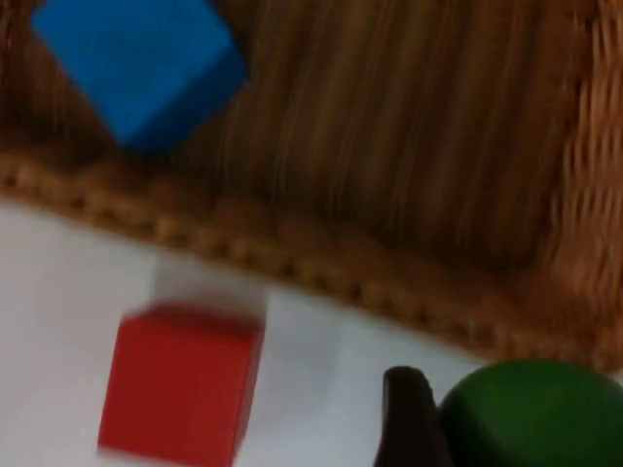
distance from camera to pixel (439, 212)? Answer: about 25.3 centimetres
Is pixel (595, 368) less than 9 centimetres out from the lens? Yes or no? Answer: no
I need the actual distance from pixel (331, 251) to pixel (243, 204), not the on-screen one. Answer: about 4.7 centimetres
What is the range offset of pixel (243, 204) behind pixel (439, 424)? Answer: about 14.6 centimetres
